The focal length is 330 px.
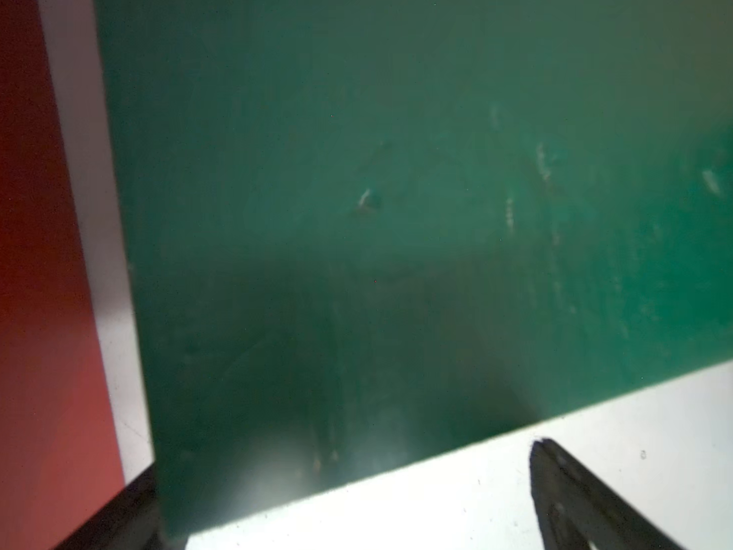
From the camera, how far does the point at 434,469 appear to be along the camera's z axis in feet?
0.663

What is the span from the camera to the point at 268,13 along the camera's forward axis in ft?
0.235

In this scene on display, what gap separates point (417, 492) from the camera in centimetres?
19.9

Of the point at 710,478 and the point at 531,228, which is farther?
the point at 710,478

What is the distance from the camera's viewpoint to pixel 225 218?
0.229 ft

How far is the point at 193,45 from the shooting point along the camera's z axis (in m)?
0.069

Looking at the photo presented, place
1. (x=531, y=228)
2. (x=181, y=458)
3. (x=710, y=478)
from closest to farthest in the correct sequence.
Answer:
(x=181, y=458)
(x=531, y=228)
(x=710, y=478)

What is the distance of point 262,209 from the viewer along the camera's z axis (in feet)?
0.233

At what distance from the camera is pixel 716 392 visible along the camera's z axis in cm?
26.6

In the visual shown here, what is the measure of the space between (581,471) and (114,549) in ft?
0.328

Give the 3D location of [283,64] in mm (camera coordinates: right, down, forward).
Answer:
(-18, -43, 72)

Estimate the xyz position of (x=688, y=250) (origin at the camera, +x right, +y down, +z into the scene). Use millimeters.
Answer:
(94, -7, 99)

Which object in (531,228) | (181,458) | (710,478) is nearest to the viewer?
(181,458)

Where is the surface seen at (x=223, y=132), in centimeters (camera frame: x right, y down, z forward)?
(-3.0, -2.8, 7.0)

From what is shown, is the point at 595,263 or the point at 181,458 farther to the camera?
the point at 595,263

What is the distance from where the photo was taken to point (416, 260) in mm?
79

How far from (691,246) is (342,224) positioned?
0.341 feet

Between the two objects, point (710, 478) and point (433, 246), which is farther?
point (710, 478)

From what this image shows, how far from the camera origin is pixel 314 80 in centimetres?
7.4

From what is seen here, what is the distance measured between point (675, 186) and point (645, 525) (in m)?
0.086

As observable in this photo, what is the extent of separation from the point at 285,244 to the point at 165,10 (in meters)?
0.053

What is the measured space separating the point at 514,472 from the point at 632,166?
0.190 metres
